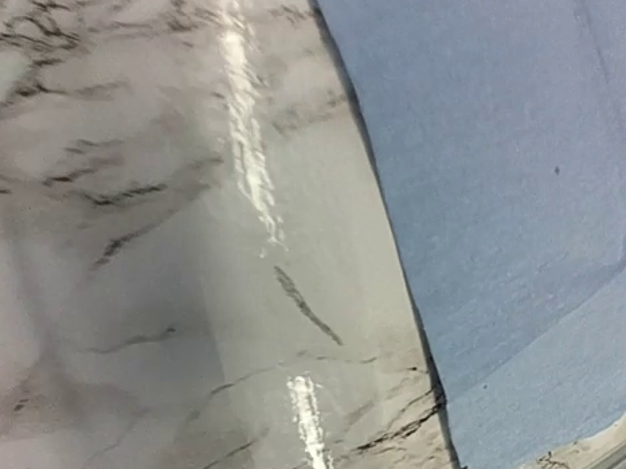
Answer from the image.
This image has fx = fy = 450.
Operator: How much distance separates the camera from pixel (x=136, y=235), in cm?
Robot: Maybe 10.2 centimetres.
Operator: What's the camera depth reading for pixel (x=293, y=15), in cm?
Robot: 10.3 centimetres or so.
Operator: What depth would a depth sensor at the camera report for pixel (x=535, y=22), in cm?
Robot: Maybe 12.0 centimetres.
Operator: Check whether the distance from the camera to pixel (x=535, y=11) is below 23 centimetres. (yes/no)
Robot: Yes
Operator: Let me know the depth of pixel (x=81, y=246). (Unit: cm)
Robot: I'd say 9.9 centimetres.
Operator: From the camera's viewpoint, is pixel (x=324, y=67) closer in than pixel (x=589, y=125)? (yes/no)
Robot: Yes
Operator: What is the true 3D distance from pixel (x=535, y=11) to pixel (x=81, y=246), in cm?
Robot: About 14.5 centimetres.
